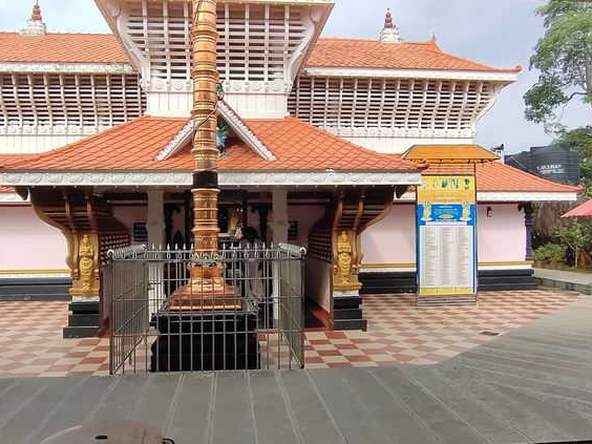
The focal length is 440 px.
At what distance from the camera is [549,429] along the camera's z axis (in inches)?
111

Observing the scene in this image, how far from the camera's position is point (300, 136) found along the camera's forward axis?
684 centimetres

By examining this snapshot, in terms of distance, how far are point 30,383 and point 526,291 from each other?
1036 centimetres

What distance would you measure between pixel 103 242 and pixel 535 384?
17.8 ft

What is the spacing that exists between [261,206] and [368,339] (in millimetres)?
3293

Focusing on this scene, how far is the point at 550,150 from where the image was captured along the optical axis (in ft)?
62.1

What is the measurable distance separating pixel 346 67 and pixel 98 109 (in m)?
5.39

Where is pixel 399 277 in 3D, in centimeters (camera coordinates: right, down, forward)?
(224, 123, 991)

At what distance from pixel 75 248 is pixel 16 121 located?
4909 millimetres

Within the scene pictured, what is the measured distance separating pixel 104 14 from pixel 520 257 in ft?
33.0

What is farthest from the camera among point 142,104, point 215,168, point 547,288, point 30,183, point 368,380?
point 547,288

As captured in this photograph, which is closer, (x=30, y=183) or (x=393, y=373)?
(x=393, y=373)

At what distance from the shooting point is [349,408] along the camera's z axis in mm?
2975

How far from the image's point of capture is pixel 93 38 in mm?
10980

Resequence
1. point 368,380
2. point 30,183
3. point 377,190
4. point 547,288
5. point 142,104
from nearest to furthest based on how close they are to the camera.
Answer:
point 368,380
point 30,183
point 377,190
point 142,104
point 547,288

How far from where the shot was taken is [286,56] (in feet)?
24.3

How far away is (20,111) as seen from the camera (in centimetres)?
890

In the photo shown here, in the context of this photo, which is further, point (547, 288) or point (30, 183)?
point (547, 288)

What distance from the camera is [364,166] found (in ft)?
19.0

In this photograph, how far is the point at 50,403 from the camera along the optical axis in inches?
114

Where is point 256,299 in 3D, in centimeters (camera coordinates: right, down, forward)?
(-37, 71, 397)

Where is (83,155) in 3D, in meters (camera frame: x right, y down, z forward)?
(-2.81, -0.87, 5.52)
